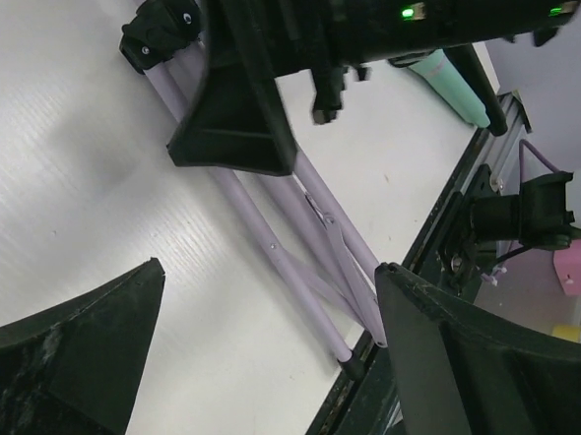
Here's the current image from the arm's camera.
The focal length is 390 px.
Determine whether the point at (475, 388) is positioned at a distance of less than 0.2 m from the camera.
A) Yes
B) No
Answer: A) Yes
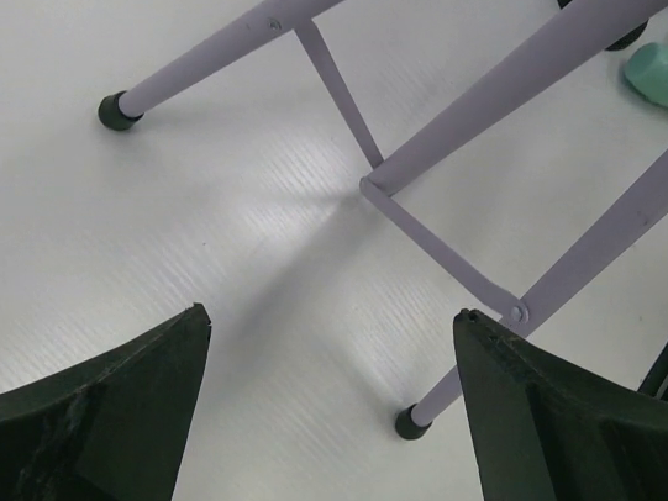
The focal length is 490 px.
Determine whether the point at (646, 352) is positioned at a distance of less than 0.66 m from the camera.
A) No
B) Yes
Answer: B) Yes
